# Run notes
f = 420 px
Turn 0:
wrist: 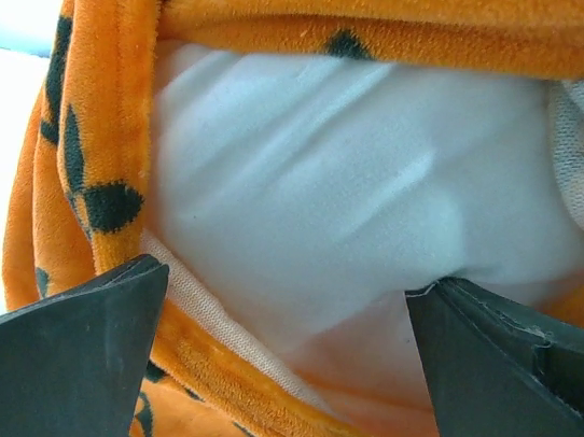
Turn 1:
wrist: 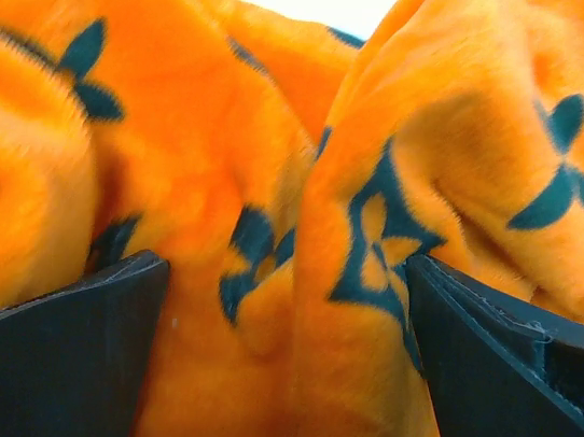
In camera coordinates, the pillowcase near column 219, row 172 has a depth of 15 cm.
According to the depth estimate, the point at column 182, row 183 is 15 cm from the camera.
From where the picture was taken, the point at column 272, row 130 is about 14 cm away.
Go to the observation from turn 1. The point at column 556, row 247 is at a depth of 12 cm.
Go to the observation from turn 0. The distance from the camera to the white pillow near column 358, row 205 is 12 cm.
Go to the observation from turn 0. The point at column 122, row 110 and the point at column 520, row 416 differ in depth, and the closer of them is the point at column 520, row 416.
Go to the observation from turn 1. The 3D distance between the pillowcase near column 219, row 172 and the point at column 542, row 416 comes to 11 cm.
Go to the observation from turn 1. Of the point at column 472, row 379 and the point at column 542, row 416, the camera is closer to the point at column 542, row 416.
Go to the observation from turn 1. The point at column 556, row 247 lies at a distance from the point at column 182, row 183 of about 12 cm.
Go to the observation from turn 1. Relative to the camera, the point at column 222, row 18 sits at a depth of 17 cm.
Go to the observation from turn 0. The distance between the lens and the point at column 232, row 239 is 13 cm.
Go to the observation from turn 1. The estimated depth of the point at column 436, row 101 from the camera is 11 cm.
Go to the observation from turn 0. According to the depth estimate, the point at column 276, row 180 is 13 cm from the camera.
